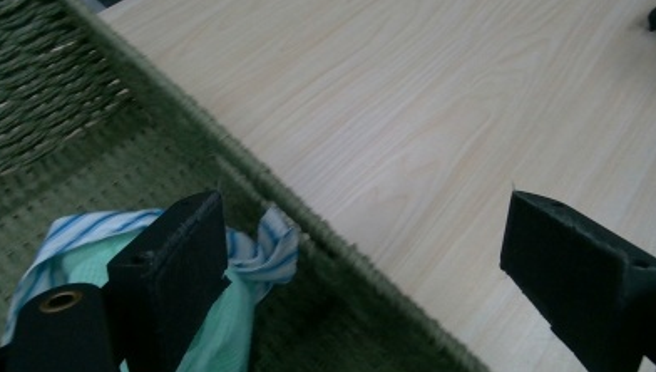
Q: Which one is deeper in the image, the cloth at (231, 330) or point (553, 297)?
A: the cloth at (231, 330)
Q: Roughly how much farther back than point (215, 337) is point (646, 123)? Measure in cm.
A: ~17.9 centimetres
